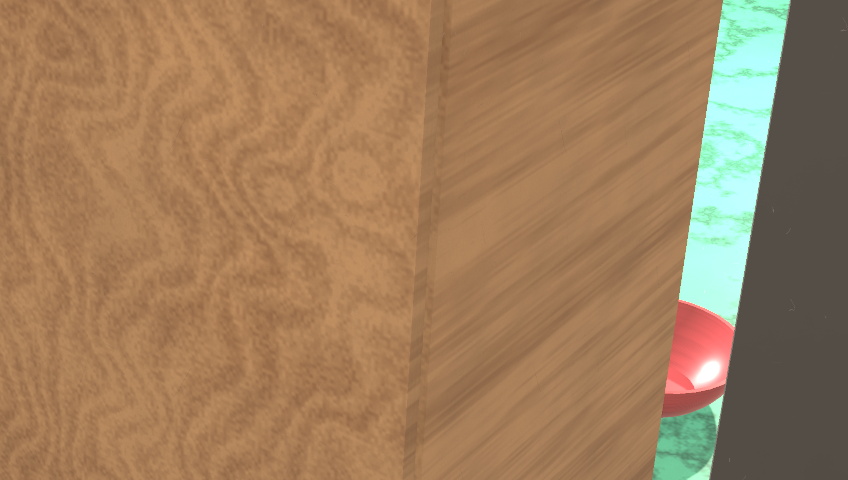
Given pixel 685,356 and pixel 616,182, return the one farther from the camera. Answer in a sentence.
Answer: Comparing pixel 685,356 with pixel 616,182, the object at greater depth is pixel 685,356.
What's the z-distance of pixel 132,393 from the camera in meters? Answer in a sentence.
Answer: Pixel 132,393 is at a depth of 0.732 m.
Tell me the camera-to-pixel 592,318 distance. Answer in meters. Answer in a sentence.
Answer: Pixel 592,318 is at a depth of 0.760 m.
